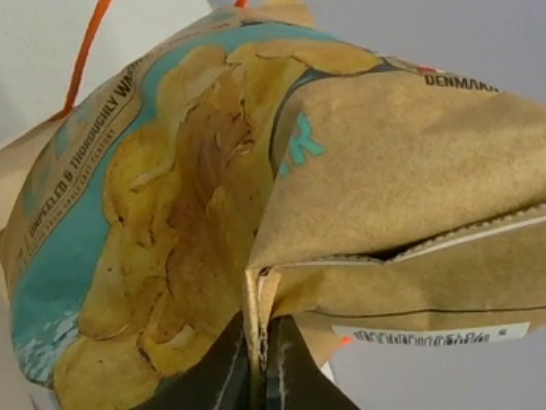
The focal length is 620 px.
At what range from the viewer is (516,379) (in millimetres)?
648

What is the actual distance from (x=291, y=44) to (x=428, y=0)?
490 mm

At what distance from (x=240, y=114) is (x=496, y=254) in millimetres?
62

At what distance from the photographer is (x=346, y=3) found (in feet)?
2.100

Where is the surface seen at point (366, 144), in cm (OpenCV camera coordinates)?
(1.7, -1.1, 10.9)

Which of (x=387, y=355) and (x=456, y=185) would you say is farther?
(x=387, y=355)

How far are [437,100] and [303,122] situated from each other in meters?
0.024

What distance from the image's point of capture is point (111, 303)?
6.28 inches

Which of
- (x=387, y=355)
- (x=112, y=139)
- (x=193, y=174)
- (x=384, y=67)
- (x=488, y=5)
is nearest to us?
(x=384, y=67)

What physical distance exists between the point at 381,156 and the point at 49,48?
530 mm

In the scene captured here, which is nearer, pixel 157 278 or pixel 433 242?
pixel 433 242

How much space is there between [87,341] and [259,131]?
0.074m

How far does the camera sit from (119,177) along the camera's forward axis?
16.9cm

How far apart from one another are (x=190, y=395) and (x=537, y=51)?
1.773 feet

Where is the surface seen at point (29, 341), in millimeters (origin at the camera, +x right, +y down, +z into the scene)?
(-66, 37, 165)

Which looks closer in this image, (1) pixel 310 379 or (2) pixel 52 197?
(1) pixel 310 379

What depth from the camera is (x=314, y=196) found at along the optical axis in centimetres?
11.0

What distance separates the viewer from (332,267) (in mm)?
117

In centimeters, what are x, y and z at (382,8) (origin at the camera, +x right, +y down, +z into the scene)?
(10.8, -19.2, 61.7)

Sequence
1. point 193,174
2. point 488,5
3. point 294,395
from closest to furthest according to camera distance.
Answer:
1. point 294,395
2. point 193,174
3. point 488,5

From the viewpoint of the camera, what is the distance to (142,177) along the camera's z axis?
0.166 m

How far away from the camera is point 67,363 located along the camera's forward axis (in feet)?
0.520

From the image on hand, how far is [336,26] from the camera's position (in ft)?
2.146
